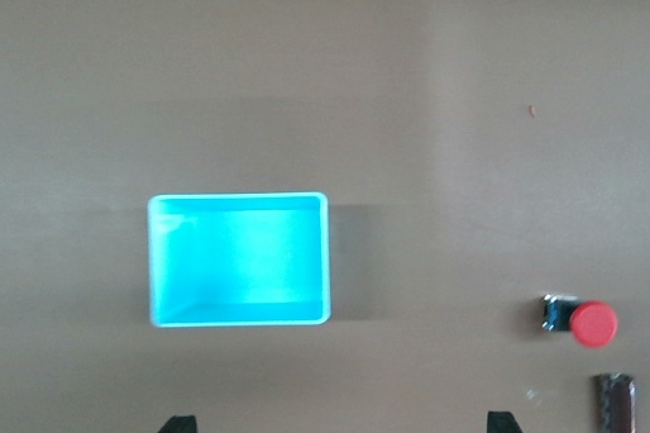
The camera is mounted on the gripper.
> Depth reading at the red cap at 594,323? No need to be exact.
40 centimetres
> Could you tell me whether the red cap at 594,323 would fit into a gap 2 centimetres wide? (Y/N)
N
